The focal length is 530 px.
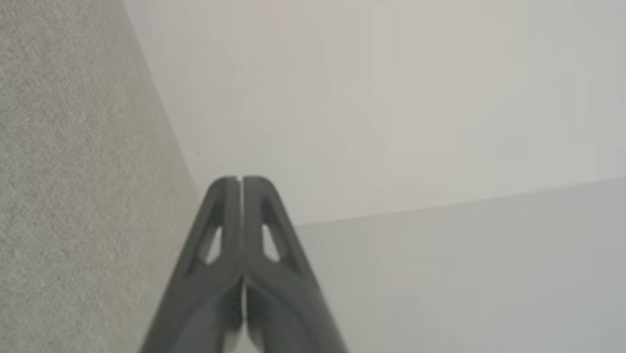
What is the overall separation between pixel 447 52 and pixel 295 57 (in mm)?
176

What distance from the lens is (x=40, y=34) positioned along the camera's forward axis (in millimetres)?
257

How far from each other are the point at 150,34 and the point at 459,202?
0.478 meters

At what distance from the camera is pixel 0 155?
0.215 meters

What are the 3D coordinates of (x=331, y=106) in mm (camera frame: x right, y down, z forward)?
(24, -88, 681)

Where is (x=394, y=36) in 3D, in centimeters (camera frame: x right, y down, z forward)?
(9.4, -16.1, 61.3)

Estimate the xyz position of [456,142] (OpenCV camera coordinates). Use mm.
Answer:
(183, -45, 711)

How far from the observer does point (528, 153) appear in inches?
28.25

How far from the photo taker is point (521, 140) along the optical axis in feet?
2.310

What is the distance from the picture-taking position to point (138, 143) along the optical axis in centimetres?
35.8

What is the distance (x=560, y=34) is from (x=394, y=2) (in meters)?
0.185

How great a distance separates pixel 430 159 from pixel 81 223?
538mm

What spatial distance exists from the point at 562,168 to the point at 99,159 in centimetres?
62.2

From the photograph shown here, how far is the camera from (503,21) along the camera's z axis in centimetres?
59.5

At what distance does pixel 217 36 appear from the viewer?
61.7cm

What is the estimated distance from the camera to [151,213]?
35.7cm

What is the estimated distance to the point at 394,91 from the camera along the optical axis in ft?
2.177

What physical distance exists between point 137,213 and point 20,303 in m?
0.122
